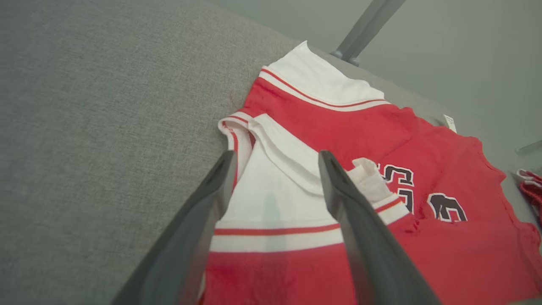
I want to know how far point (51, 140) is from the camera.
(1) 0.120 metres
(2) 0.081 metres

(1) 0.120 metres

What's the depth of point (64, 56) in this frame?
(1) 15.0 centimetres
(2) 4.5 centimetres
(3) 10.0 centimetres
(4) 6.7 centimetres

(1) 15.0 centimetres

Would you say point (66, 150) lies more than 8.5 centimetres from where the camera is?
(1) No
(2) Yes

(2) Yes

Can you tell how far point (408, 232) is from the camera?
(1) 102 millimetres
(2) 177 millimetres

(2) 177 millimetres

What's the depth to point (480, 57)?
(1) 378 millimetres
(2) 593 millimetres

(2) 593 millimetres

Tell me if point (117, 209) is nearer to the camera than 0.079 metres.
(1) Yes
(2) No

(2) No

